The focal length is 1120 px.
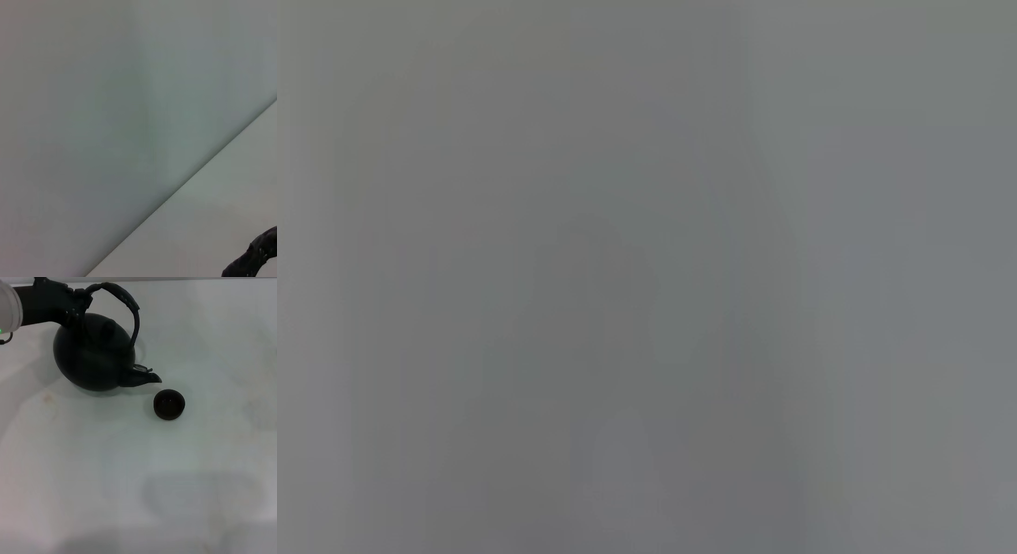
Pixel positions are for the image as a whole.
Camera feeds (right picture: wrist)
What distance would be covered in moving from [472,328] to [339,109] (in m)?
0.119

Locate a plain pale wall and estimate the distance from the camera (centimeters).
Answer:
(690,299), 46.1 centimeters

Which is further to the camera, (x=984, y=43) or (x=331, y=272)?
(x=331, y=272)

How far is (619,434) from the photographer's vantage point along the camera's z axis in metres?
0.488

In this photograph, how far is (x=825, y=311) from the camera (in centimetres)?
43.3

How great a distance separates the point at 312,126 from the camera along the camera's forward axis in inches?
21.28

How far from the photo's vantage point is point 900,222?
0.414 meters

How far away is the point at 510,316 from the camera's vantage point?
506 mm

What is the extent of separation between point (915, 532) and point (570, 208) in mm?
196

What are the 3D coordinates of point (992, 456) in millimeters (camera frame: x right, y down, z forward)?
(128, 67, 410)

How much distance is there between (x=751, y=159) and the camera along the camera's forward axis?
0.441 metres

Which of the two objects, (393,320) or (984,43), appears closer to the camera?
(984,43)

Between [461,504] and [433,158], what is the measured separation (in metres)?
0.163

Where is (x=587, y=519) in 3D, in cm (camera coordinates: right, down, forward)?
(-2.7, 11.0, 50.3)

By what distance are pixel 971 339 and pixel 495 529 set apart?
246mm

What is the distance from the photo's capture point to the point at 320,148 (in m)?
0.540

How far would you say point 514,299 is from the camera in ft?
1.653
